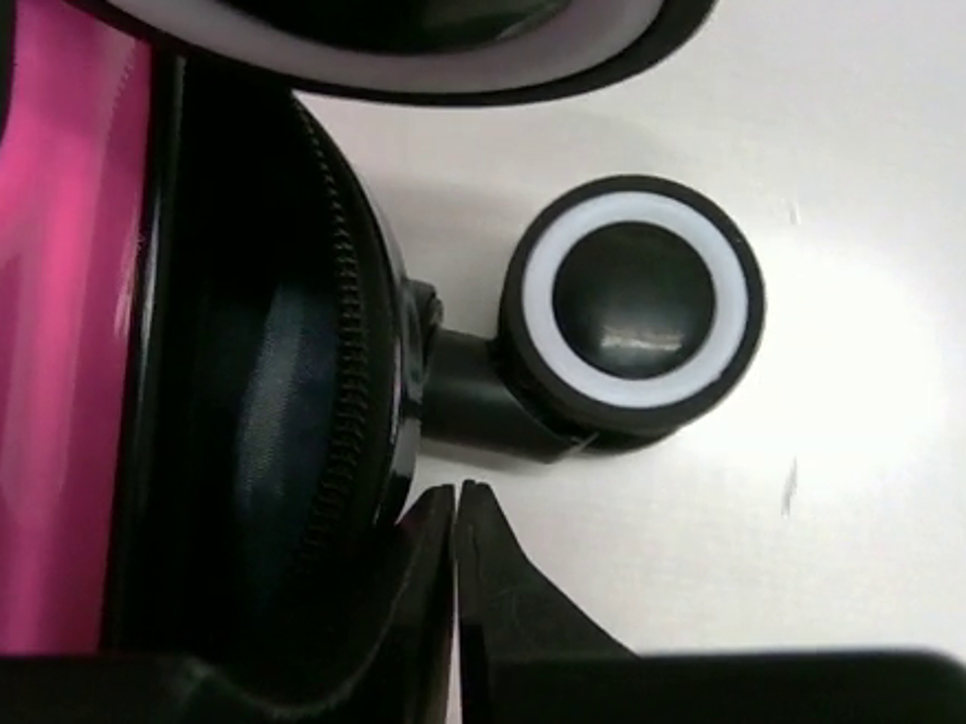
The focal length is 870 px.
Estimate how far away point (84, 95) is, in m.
0.12
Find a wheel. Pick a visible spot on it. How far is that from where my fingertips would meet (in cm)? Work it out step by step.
Where the fingertips would meet: pixel (455, 502), depth ≈ 14.9 cm
Wheel: pixel (637, 293), depth ≈ 16.6 cm
Ahead = object depth - fingertip depth = 16.6 - 14.9 = 1.7 cm
Right of the fingertips ≈ 3.4 cm
Down from the fingertips ≈ -3.7 cm
Distance = √(ahead² + right² + down²) = √(1.7² + 3.4² + (-3.7)²) = 5.3 cm
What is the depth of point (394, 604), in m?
0.09
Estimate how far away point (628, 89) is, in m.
0.23
